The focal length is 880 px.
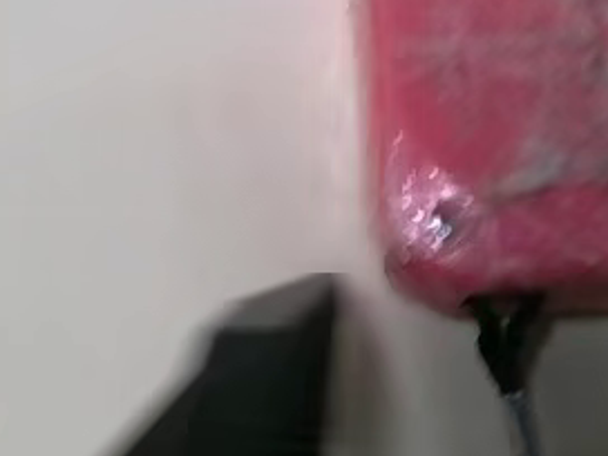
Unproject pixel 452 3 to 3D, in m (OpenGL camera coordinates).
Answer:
(0.019, 0.029, -0.112)

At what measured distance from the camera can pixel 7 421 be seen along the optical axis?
0.337 feet

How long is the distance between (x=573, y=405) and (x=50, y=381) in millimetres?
63

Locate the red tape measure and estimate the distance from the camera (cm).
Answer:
(562, 90), 10.7 cm

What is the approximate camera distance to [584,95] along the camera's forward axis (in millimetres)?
106

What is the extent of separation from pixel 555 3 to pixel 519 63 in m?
0.01

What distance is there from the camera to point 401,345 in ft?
0.35

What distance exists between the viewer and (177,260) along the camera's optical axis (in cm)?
11.1

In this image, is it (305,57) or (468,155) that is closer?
(468,155)

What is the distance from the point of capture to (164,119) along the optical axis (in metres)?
0.12

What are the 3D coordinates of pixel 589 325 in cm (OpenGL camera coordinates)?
(3.8, -1.3, -11.1)

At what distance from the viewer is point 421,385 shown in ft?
0.35

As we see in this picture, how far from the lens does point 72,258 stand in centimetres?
11.1

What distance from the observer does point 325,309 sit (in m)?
0.10
